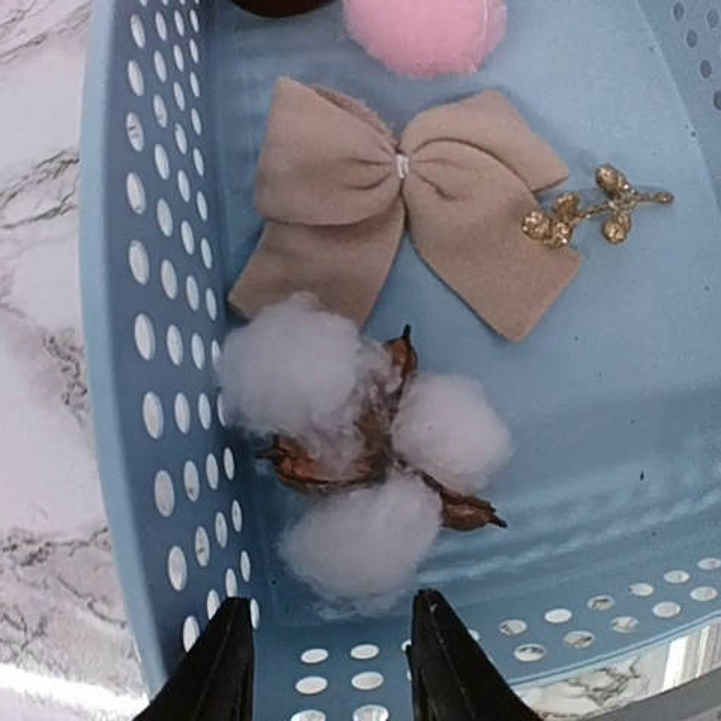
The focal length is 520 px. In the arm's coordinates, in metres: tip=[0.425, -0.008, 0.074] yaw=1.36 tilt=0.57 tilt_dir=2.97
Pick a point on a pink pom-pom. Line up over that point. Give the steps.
Pink pom-pom: at (424, 38)
Going straight down, the gripper lands at: (335, 568)
Offset right in the picture ≈ 0.032 m
Offset up in the picture ≈ 0.161 m
Picture right, in the arm's axes = (cos(yaw), sin(yaw)) = (cos(1.36), sin(1.36)) = (0.209, 0.978)
Picture up, in the arm's axes = (-sin(yaw), cos(yaw)) = (-0.978, 0.209)
Move = offset right * picture right + offset up * picture up = 0.032 * (0.209, 0.978) + 0.161 * (-0.978, 0.209) = (-0.151, 0.065) m
Target = tip + move = (0.425, -0.008) + (-0.151, 0.065) = (0.274, 0.057) m
Distance to move = sqrt((-0.151)^2 + 0.065^2) = 0.164 m
Already lined up (within 0.02 m)? 0.164 >= 0.02, so no
